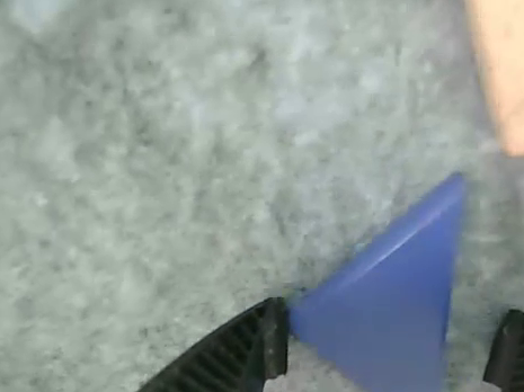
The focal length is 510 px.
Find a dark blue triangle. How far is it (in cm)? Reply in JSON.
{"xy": [376, 319], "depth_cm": 10.9}
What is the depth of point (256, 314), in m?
0.11
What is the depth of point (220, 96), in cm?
9.6
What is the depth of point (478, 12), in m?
0.08
